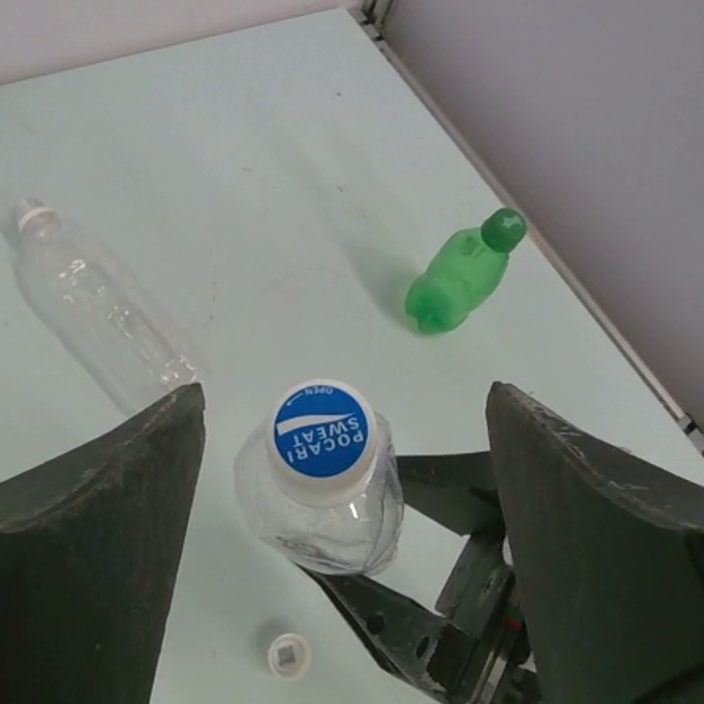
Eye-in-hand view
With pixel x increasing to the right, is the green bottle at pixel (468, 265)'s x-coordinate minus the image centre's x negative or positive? Positive
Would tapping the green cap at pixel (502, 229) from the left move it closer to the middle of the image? No
